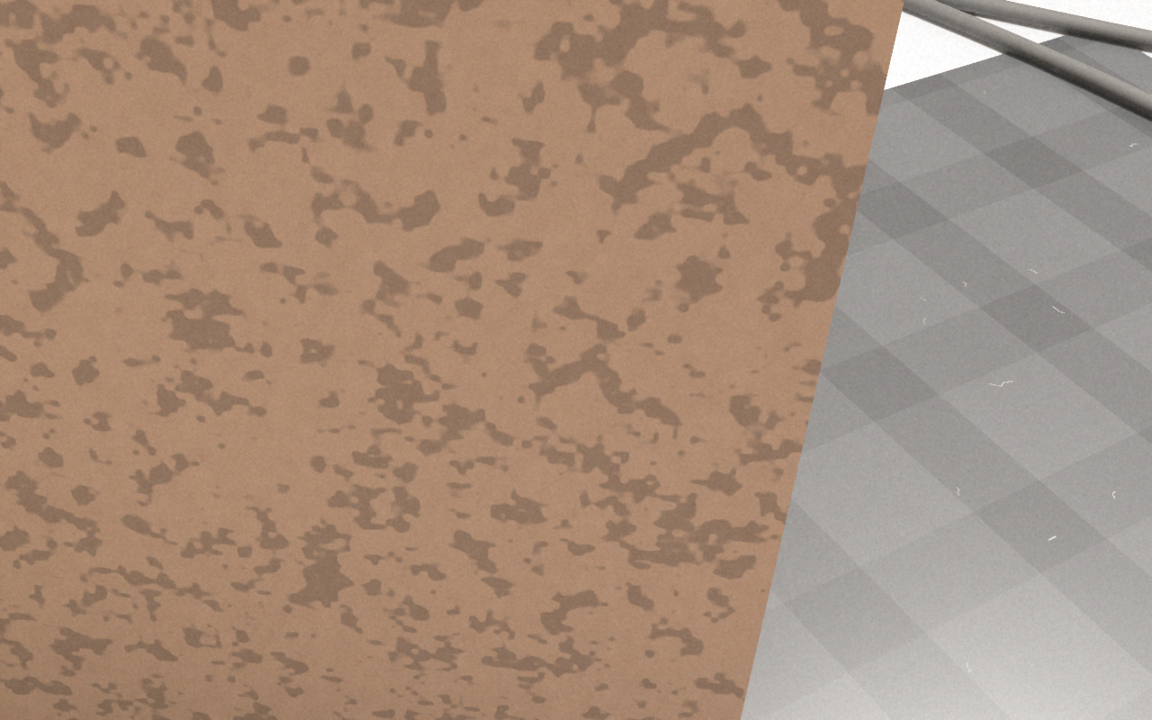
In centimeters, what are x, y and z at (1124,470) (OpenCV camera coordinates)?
(13.1, 2.6, 37.3)

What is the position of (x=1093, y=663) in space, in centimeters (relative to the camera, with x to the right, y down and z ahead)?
(10.9, 6.4, 32.7)

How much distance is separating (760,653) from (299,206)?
0.664 feet

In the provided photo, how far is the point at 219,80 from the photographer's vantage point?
0.14 metres

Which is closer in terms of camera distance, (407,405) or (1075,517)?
(407,405)

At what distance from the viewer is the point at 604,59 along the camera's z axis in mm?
133

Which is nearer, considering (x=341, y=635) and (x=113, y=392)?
(x=113, y=392)

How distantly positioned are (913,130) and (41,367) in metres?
0.37

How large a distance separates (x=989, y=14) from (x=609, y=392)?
1.415 feet

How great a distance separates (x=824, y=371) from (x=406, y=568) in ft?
0.76

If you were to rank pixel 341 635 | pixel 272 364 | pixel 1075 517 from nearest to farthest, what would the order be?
pixel 272 364, pixel 341 635, pixel 1075 517

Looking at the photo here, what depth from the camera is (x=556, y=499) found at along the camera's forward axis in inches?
6.61

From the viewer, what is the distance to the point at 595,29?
131 mm

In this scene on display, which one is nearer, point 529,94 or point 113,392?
point 529,94

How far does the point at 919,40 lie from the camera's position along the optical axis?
1.743ft

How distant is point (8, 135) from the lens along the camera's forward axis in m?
0.14

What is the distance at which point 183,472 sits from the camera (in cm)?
16.9

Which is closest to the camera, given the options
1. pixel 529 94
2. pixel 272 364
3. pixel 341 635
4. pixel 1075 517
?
pixel 529 94

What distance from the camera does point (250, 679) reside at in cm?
19.2

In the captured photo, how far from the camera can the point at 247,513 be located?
17.3 centimetres

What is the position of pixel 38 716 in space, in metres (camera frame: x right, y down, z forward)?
(-0.069, 0.046, 0.200)

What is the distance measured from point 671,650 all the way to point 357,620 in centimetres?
3.7
